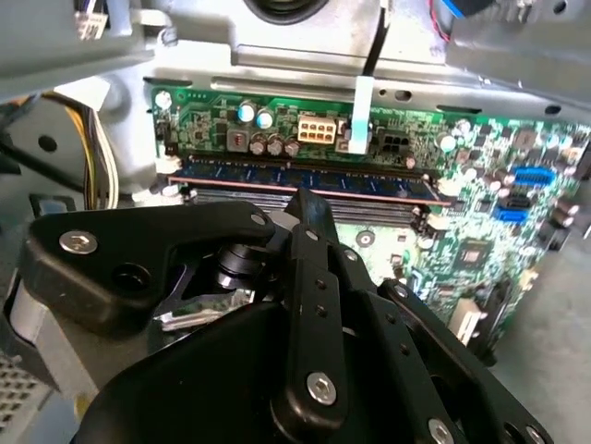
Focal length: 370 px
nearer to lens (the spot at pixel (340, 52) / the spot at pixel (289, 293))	The spot at pixel (289, 293)
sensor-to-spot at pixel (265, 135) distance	0.192 metres
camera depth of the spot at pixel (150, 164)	0.212 metres
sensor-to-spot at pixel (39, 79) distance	0.096 metres
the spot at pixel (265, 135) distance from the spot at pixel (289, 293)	0.123 metres
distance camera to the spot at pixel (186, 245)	0.086 metres
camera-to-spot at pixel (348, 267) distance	0.117 metres
